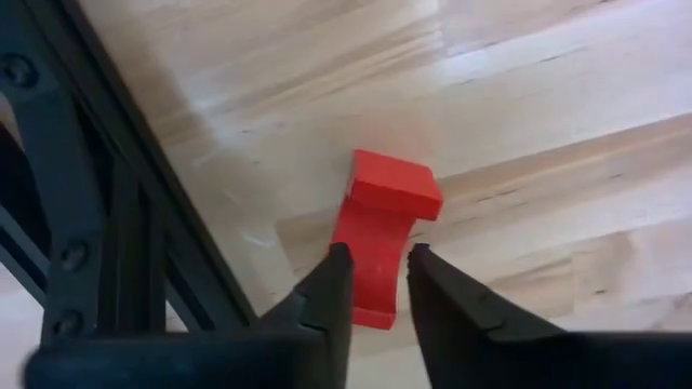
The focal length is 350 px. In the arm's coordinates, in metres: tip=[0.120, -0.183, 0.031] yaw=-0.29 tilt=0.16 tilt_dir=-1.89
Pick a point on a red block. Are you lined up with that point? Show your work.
Red block: at (393, 195)
Where the gripper would land: (380, 249)
Error right in the picture ≈ 0.003 m
Error up in the picture ≈ 0.019 m
Picture right, in the arm's axes = (cos(yaw), sin(yaw)) = (cos(-0.29), sin(-0.29)) = (0.958, -0.286)
Picture up, in the arm's axes = (-sin(yaw), cos(yaw)) = (0.286, 0.958)
Move = error right × picture right + error up × picture up = 0.003 × (0.958, -0.286) + 0.019 × (0.286, 0.958) = (0.008, 0.017) m
Goal = tip + move = (0.120, -0.183) + (0.008, 0.017) = (0.128, -0.166) m
Length of the move = √(0.008² + 0.017²) = 0.019 m
Lined up (within 0.02 m)? 0.019 < 0.02, so yes
